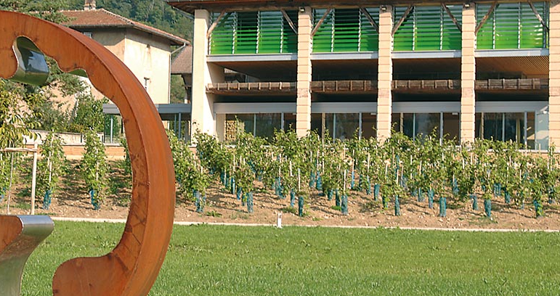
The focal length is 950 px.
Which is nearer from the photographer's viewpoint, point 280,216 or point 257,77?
point 280,216

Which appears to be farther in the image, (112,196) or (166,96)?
(166,96)

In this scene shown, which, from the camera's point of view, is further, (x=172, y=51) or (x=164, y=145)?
(x=172, y=51)

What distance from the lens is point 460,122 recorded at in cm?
3828

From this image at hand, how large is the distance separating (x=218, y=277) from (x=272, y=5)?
1125 inches

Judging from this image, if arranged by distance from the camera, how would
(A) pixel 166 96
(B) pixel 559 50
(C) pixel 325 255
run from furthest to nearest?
(A) pixel 166 96, (B) pixel 559 50, (C) pixel 325 255

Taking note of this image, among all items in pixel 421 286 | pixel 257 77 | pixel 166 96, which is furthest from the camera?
pixel 166 96

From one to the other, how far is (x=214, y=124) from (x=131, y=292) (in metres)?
35.9

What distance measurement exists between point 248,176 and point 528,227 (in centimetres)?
709

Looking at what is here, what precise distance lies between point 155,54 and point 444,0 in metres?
28.8

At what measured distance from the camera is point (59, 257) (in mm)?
13859

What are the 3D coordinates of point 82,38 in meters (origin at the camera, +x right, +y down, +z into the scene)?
(-1.40, -0.78, 6.72)

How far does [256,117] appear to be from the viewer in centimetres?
4204

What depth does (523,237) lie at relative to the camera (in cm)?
1861

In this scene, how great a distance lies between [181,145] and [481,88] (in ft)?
53.3

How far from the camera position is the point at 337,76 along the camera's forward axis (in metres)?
42.9

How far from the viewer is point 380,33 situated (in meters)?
38.3

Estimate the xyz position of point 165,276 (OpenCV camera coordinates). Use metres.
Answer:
(-1.44, 1.62, 11.99)

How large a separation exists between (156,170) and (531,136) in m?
33.8

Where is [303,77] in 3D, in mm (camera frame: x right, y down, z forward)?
(953, -2881, 39169)

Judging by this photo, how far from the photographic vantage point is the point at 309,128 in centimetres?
4031

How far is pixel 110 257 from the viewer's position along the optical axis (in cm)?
629

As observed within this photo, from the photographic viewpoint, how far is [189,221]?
2277 cm
